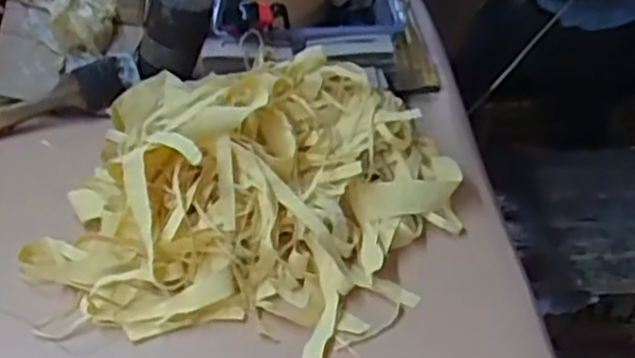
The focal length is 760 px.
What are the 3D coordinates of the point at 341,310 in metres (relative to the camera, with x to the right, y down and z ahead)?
(0.014, 0.078, 0.452)

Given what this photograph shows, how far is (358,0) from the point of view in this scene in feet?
2.55

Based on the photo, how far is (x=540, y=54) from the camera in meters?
1.05

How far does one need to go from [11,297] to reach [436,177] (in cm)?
28.2

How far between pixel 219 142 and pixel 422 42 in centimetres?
34.1

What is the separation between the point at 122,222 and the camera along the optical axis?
484mm

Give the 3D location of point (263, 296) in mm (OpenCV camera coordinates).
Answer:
(-33, 72, 466)

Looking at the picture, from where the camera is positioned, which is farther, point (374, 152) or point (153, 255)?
point (374, 152)

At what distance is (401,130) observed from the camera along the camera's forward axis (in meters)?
0.55

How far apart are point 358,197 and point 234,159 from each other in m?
0.09

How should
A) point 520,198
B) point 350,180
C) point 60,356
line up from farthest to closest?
point 520,198, point 350,180, point 60,356

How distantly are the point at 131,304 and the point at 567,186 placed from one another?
528 millimetres

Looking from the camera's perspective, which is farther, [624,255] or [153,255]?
[624,255]

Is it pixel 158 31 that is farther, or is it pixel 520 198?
pixel 520 198

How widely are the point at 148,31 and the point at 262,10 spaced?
0.10 m

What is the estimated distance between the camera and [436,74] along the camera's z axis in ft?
2.31

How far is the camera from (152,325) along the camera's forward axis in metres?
0.44

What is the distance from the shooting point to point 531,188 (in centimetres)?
83.9

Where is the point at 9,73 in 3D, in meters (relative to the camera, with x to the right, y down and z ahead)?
(-0.261, -0.089, 0.643)

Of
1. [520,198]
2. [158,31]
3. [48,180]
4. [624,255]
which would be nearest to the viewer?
[48,180]

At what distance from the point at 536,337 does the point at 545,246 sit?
31.4 cm

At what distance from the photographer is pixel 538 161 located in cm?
91.5

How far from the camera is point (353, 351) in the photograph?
431 mm
